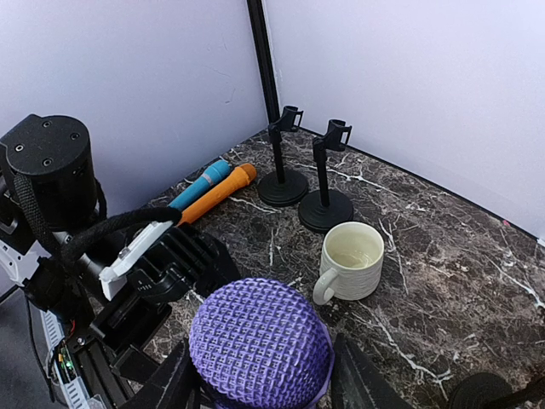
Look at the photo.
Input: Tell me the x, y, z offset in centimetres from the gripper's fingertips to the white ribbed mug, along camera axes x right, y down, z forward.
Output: 14.3, 2.2, 36.2
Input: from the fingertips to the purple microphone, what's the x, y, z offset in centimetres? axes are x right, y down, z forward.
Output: -0.1, -1.3, -2.2
